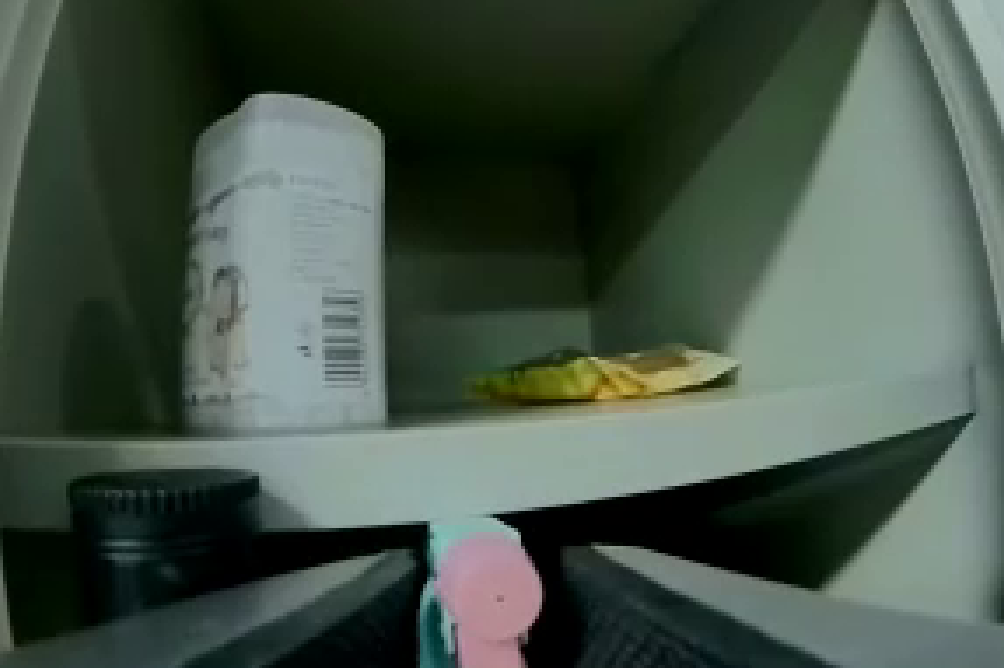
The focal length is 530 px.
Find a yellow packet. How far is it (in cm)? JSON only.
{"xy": [603, 379], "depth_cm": 28.0}
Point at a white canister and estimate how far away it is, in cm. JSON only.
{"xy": [285, 264], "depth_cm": 11.5}
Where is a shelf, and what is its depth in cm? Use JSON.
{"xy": [512, 449], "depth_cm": 11.4}
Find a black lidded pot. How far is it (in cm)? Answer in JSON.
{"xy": [159, 533], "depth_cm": 7.2}
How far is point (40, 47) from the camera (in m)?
0.08
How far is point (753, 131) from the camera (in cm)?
28.3
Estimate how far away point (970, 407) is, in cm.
15.6
